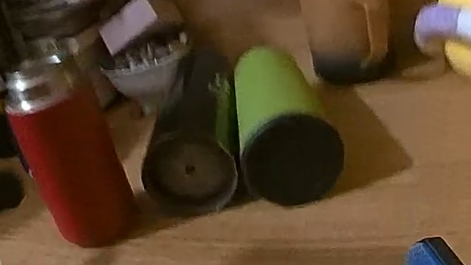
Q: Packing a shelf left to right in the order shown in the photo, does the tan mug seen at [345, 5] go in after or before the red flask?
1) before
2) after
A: 2) after
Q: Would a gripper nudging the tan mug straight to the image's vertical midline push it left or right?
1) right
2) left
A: 2) left
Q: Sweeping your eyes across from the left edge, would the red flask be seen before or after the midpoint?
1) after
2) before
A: 2) before
